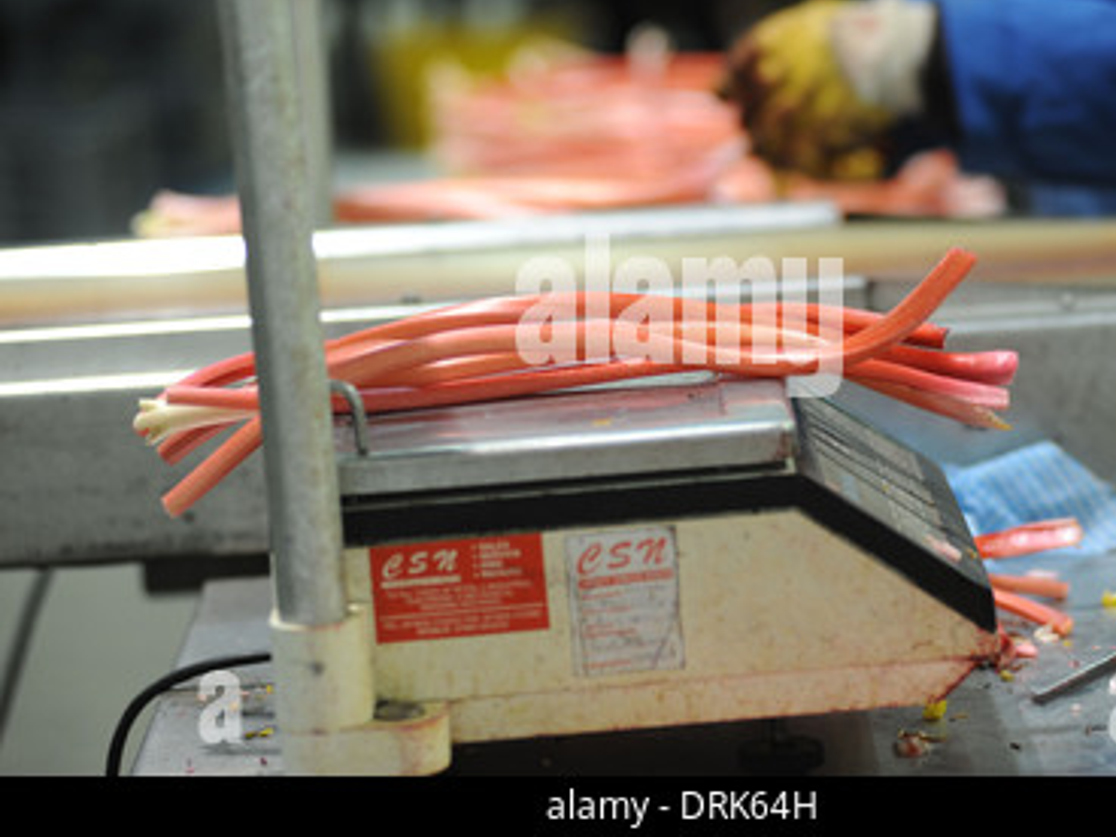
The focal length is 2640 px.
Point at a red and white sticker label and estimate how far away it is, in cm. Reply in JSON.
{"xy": [459, 589], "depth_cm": 118.9}
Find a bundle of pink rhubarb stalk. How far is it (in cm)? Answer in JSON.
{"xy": [595, 359], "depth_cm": 128.6}
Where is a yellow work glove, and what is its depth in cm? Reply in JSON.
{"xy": [829, 80], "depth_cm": 222.2}
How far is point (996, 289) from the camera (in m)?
1.674
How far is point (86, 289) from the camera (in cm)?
165.4
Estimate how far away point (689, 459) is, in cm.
119.4
